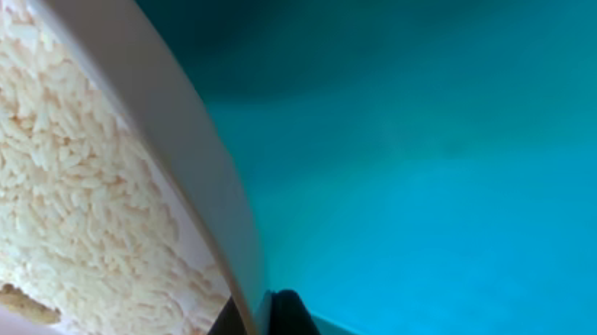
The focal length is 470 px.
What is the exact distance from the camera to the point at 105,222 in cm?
10.4

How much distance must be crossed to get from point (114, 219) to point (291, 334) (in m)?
0.051

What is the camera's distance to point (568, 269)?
0.621 ft

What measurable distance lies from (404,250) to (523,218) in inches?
2.00

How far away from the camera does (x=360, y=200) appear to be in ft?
0.657

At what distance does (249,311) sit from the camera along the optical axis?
7.3 cm

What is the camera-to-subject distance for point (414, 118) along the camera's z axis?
0.168 m

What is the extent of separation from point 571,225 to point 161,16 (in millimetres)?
168

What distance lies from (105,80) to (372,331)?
23.3 cm

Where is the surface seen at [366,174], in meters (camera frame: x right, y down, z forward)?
(0.027, 0.003, 0.191)

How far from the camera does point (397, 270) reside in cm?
22.0

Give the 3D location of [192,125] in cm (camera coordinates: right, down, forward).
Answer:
(-1.5, -0.6, 6.8)

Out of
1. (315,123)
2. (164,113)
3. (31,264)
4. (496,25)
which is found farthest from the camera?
(315,123)

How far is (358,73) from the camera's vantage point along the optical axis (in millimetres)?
164

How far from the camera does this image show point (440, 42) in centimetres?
14.8

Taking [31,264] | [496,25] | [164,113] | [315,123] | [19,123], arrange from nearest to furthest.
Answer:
[164,113]
[19,123]
[31,264]
[496,25]
[315,123]

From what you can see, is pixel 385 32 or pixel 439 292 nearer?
pixel 385 32

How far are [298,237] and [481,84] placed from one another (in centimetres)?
11.1

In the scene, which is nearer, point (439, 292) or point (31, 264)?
point (31, 264)

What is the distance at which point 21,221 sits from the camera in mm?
108

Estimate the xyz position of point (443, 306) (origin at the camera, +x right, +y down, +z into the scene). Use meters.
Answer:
(0.066, 0.064, 0.226)
